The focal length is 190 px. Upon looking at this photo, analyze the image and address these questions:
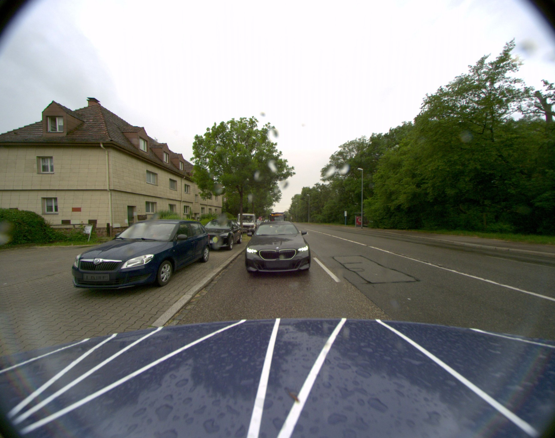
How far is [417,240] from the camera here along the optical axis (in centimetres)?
1507

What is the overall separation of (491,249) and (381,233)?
1425 cm

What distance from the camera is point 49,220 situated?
12849 millimetres

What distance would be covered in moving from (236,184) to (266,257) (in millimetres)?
8961

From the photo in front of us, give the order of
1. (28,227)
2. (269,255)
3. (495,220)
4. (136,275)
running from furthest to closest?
1. (495,220)
2. (28,227)
3. (269,255)
4. (136,275)

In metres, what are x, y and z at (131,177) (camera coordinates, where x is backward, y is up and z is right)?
(-14.49, 3.22, -10.97)

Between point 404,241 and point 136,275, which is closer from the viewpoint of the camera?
point 136,275

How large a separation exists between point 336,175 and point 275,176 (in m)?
38.6

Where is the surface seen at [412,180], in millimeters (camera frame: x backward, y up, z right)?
(-22860, 4802, 15730)

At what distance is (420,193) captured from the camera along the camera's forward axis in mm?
20845

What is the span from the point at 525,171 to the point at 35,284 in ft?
80.4

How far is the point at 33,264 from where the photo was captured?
6.88 metres

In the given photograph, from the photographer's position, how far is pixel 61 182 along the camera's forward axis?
12.6 meters

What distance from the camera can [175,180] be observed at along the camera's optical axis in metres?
21.2

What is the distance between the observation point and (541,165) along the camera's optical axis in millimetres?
12833

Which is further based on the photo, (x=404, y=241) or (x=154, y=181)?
(x=154, y=181)

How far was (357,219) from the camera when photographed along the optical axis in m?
39.6

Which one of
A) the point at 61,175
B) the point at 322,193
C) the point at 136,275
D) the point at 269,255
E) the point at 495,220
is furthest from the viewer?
the point at 322,193

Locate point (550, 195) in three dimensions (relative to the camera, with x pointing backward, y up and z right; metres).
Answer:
(-11.34, 1.50, 15.81)

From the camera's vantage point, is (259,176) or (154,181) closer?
(259,176)

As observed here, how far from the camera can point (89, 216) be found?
1293 cm

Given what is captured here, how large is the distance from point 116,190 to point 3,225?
497cm

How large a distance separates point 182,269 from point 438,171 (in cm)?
1774
